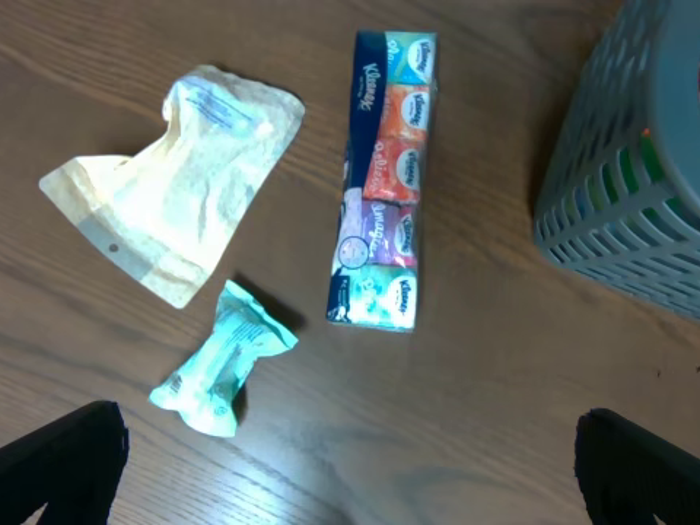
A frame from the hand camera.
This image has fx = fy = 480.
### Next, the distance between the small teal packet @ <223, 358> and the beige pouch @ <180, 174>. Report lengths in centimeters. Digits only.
16.8

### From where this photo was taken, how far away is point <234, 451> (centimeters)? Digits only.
42.5

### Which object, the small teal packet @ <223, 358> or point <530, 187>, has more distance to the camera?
point <530, 187>

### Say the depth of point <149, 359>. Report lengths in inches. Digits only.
17.2

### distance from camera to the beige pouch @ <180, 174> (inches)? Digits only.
16.7

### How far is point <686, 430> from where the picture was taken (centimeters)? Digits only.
42.8

